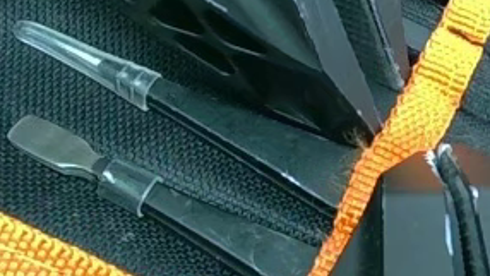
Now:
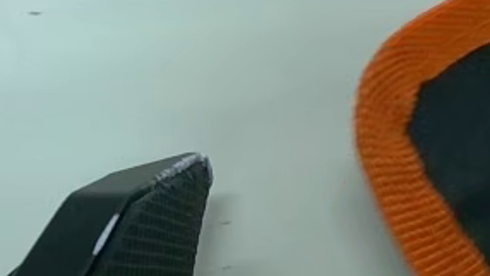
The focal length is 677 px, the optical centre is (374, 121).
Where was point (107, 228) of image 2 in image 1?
on the gripper
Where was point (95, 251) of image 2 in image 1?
on the gripper
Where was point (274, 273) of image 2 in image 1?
out of view
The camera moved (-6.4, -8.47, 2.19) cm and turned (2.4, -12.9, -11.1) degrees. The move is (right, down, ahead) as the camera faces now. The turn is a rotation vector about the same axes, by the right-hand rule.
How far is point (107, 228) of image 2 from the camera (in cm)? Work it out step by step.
Match in image 1: it moves with the camera, so can't triangulate
Depth by eye ~ 6.8 cm
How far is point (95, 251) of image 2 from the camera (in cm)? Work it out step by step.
Match in image 1: it moves with the camera, so can't triangulate
Depth by eye ~ 6.6 cm
